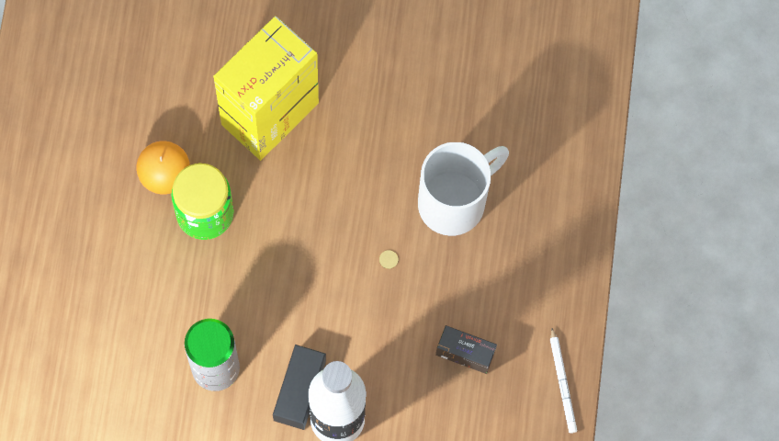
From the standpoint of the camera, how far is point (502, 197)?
2633mm

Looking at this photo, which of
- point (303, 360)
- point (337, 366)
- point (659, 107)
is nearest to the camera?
point (337, 366)

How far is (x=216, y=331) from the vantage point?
8.030ft

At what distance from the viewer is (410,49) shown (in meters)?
2.679

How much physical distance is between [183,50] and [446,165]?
0.337m

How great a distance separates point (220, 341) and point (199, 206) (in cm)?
16.5

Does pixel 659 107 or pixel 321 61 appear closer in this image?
pixel 321 61

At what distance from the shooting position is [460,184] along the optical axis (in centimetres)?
263.2

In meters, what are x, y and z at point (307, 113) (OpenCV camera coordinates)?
(-0.094, -0.122, 2.650)

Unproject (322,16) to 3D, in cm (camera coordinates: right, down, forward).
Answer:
(-7.7, -23.6, 268.8)

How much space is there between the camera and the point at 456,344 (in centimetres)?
254.5

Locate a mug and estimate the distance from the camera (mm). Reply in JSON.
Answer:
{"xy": [457, 186], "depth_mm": 2631}

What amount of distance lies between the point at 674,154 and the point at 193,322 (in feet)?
3.250

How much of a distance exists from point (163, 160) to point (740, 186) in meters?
1.053

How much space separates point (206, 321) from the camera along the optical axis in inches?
96.48

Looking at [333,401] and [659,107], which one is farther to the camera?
[659,107]

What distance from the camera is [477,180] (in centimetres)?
261.4

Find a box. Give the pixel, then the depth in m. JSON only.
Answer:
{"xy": [267, 87], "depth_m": 2.482}

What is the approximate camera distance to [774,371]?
3.241m
